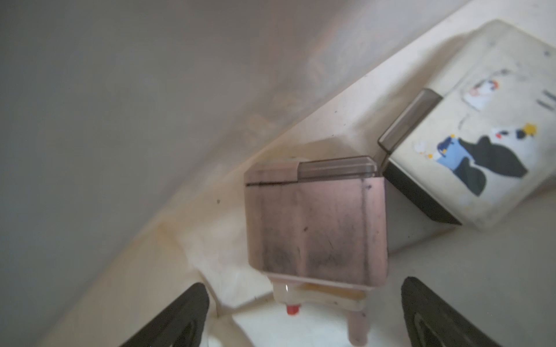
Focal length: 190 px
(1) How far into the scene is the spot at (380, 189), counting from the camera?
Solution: about 3.7 in
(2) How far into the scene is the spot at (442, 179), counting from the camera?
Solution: about 3.6 in
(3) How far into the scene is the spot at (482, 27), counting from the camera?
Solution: about 3.7 in
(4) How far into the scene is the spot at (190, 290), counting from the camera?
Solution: about 3.4 in
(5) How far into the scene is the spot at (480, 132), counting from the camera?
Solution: about 3.4 in
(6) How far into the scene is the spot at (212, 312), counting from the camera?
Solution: about 6.6 in
